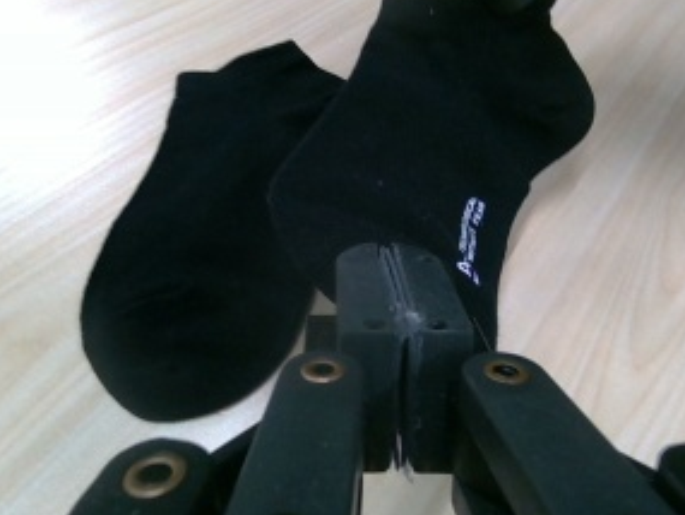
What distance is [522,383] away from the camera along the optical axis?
0.230 ft

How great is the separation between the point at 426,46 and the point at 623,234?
0.414ft

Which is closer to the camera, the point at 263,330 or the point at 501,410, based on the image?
the point at 501,410

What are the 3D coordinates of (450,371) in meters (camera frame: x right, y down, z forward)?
(0.016, 0.017, 0.079)

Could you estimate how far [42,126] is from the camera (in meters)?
0.233

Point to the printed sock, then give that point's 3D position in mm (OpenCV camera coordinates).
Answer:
(438, 123), at (35, -48, 188)

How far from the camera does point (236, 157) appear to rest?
0.760 feet

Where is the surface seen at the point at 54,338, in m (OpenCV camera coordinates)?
(-0.101, 0.028, 0.180)

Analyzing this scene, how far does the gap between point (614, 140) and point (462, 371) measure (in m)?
0.255

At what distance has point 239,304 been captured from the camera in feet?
0.634

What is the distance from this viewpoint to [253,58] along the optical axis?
27.2 cm

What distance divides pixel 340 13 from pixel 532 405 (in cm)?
29.9

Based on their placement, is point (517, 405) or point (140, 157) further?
point (140, 157)

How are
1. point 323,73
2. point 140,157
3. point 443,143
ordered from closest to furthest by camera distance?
point 443,143 < point 140,157 < point 323,73

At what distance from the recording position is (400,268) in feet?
0.327

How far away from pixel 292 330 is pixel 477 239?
0.073 metres

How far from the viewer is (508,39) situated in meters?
0.208

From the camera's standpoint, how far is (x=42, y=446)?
16.0 cm
